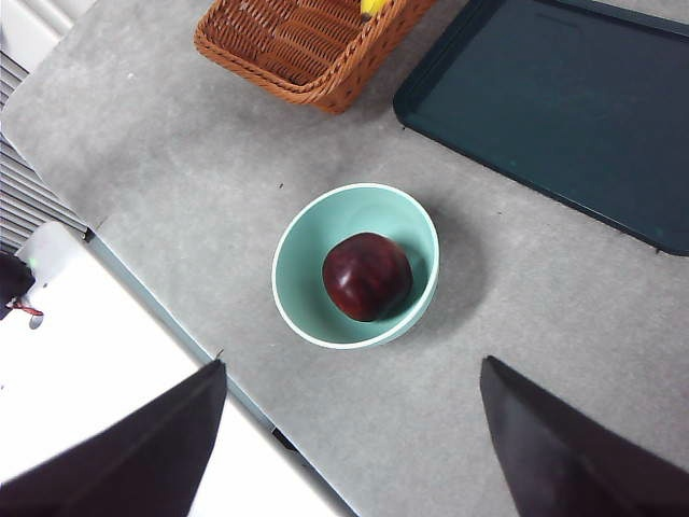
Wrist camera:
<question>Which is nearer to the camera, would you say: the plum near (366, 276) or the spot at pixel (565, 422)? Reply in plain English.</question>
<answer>In this photo, of the plum near (366, 276) and the spot at pixel (565, 422), the one closer to the camera is the spot at pixel (565, 422).</answer>
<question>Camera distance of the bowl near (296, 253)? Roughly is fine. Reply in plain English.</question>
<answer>Relative to the camera, the bowl near (296, 253) sits at a depth of 349 mm.</answer>
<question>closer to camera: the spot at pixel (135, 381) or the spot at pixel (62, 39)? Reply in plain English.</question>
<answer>When the spot at pixel (135, 381) and the spot at pixel (62, 39) are compared by distance to the camera, the closer is the spot at pixel (135, 381).</answer>
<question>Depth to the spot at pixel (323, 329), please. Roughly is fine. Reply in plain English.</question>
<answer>Measured from the camera, the spot at pixel (323, 329) is 340 mm away.</answer>
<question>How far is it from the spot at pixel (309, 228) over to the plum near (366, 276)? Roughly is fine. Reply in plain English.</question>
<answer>The estimated distance from the plum near (366, 276) to the spot at pixel (309, 228) is 66 mm.</answer>
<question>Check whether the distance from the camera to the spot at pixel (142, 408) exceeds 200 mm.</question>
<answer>no</answer>
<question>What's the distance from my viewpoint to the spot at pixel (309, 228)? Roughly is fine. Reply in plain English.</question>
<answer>Relative to the camera, the spot at pixel (309, 228) sits at a depth of 356 mm.</answer>
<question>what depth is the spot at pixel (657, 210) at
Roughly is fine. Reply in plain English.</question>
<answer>From the viewpoint of this photo, the spot at pixel (657, 210) is 318 mm away.</answer>
